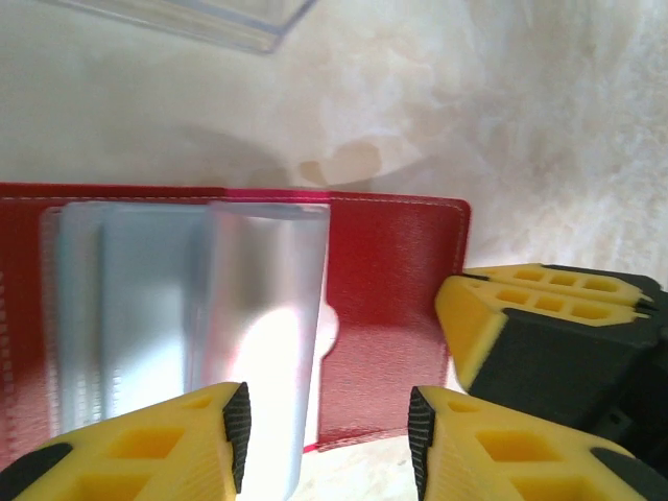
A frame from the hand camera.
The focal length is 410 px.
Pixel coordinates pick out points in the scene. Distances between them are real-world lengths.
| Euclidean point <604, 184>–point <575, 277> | 22.1 centimeters |
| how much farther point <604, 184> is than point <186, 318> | 20.7 centimeters |
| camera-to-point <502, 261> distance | 24.3 centimeters |
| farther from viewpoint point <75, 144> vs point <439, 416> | point <75, 144> |
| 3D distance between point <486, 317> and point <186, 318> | 9.4 centimeters |
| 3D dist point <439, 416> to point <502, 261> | 19.1 centimeters |
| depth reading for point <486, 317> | 13.4 centimeters |
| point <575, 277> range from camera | 15.3 centimeters |
